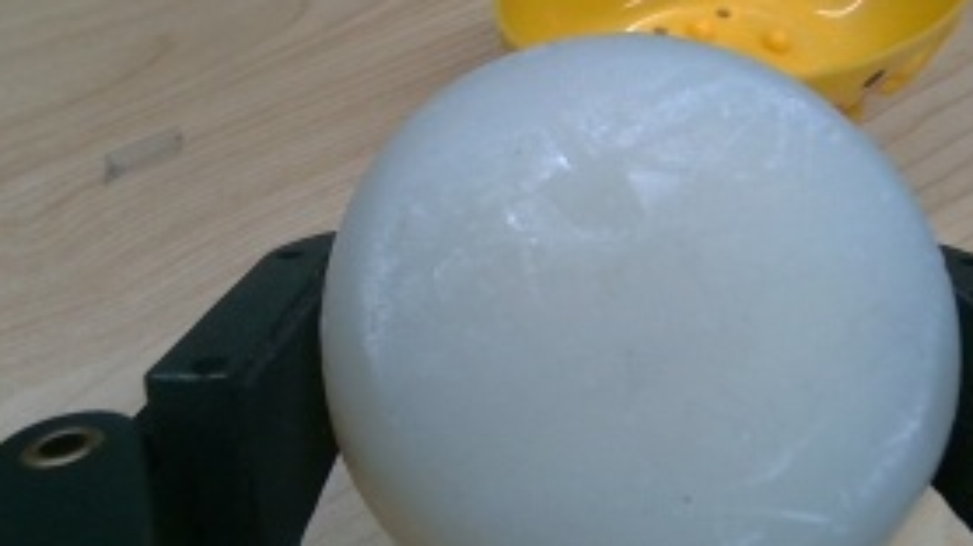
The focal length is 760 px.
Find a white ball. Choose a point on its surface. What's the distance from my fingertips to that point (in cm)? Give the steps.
Where the fingertips would meet: at (607, 289), depth ≈ 11.4 cm
White ball: at (642, 348), depth ≈ 7.0 cm
Forward = object depth - fingertip depth = 7.0 - 11.4 = -4.4 cm
Right of the fingertips ≈ 0.0 cm
Down from the fingertips ≈ 0.3 cm
Straight-line distance = √(forward² + right² + down²) = √((-4.4)² + 0.0² + 0.3²) = 4.4 cm
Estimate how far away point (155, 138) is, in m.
0.207
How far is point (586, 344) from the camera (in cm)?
7.0
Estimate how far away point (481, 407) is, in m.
0.069
